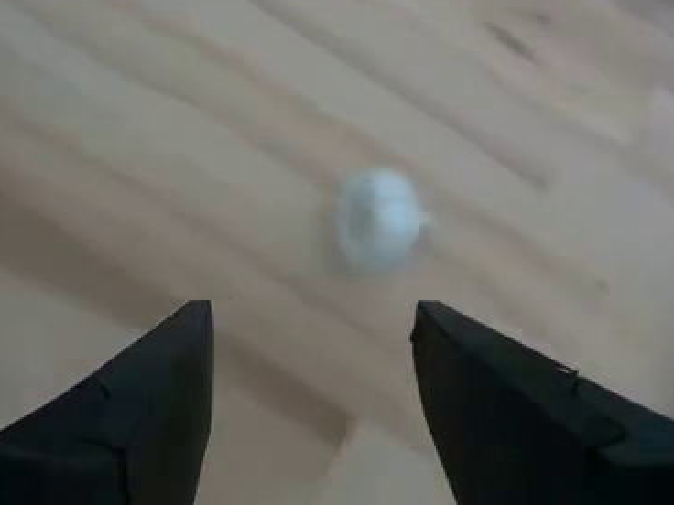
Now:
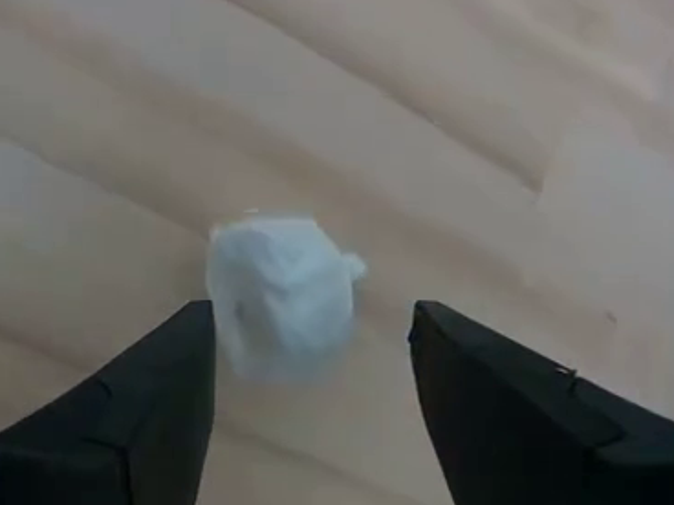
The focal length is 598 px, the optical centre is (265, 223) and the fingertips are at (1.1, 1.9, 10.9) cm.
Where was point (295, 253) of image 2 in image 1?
[389, 198]
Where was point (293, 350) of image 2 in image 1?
[381, 258]
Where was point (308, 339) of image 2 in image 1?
[388, 254]
